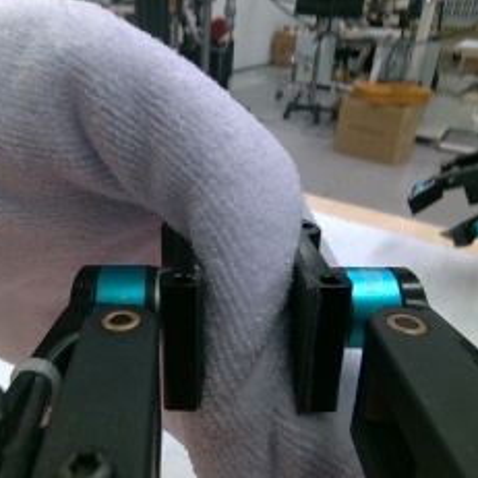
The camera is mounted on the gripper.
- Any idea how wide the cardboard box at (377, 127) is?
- Close to 0.33 m.
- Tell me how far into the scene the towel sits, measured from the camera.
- Looks like 0.08 m.
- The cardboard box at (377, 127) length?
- It's about 0.46 m long.
